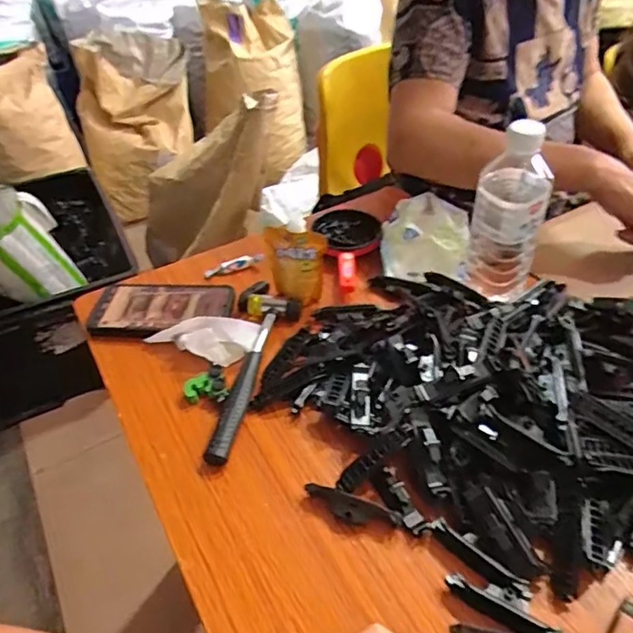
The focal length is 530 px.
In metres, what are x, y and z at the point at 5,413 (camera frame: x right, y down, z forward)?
(-0.775, 0.240, 1.329)

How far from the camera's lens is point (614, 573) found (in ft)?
1.311

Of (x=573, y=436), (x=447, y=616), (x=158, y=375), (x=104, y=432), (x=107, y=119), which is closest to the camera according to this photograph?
(x=447, y=616)

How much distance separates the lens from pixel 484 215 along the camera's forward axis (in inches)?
21.38

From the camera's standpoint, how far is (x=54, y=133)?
5.580 feet

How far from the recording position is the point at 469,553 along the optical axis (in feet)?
1.338

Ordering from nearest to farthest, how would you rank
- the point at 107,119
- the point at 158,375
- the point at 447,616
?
the point at 447,616 < the point at 158,375 < the point at 107,119

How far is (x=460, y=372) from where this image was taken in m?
0.458

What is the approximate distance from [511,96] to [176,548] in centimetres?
69.1

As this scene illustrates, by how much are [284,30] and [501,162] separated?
5.280 feet

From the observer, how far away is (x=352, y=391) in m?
0.497

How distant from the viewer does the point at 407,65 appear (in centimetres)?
65.9

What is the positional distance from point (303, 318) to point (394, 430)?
20.1cm

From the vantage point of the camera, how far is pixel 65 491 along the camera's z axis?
3.882ft

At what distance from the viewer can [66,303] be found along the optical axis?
1.165m

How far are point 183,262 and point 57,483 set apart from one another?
763mm

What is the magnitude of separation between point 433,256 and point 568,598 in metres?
0.386

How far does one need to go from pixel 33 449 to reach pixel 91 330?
2.663ft

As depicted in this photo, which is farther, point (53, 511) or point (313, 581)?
point (53, 511)

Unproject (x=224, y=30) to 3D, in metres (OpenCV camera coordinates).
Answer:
(-0.316, -0.979, 1.826)

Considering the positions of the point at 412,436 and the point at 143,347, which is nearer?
the point at 412,436

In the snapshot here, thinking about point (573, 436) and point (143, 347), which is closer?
point (573, 436)

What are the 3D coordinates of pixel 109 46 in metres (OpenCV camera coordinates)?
(-0.788, -1.027, 2.033)
